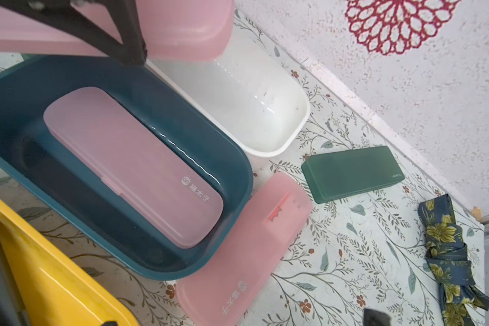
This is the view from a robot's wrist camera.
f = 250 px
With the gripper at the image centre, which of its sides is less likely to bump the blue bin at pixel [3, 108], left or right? right
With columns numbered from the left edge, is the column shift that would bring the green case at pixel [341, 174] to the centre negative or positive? negative
